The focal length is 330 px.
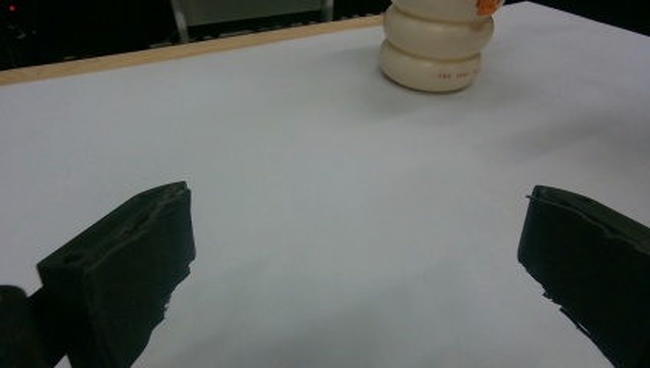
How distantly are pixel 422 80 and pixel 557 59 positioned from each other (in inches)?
8.40

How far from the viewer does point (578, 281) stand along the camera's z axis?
0.07 metres

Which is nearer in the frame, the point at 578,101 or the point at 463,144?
the point at 463,144

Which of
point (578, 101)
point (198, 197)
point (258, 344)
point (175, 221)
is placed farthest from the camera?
point (578, 101)

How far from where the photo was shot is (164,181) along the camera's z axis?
22.1cm

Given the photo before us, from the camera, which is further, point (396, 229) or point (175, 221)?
point (396, 229)

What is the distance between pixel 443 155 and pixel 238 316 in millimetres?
182

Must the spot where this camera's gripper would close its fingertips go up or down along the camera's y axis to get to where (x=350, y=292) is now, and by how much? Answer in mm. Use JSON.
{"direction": "down", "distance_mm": 47}

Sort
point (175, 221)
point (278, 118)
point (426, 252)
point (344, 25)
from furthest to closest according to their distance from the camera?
1. point (344, 25)
2. point (278, 118)
3. point (426, 252)
4. point (175, 221)

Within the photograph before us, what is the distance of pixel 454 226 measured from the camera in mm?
201

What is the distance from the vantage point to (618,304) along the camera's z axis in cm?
6.5

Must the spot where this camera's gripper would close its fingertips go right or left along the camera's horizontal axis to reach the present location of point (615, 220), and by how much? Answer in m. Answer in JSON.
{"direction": "right", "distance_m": 0.050}

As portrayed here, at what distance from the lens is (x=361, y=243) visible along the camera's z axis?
7.46 inches

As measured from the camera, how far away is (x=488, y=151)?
0.844ft

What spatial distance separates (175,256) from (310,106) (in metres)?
0.24

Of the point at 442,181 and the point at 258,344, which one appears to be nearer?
the point at 258,344

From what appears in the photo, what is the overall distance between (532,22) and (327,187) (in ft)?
1.59

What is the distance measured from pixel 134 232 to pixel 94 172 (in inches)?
7.93

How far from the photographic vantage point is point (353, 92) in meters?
0.32

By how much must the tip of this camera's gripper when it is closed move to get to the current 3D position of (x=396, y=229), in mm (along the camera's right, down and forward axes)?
(33, 19, 84)

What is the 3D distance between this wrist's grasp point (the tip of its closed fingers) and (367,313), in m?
0.07

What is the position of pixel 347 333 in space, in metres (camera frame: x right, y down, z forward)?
(0.010, 0.068, 0.152)

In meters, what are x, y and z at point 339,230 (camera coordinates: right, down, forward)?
(0.008, 0.027, 0.196)

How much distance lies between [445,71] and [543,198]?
25.5 centimetres

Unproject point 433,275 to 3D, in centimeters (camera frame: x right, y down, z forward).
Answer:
(5.7, 4.8, 17.5)

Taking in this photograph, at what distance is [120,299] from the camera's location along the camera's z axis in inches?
2.38

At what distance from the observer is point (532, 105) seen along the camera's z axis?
0.31 metres
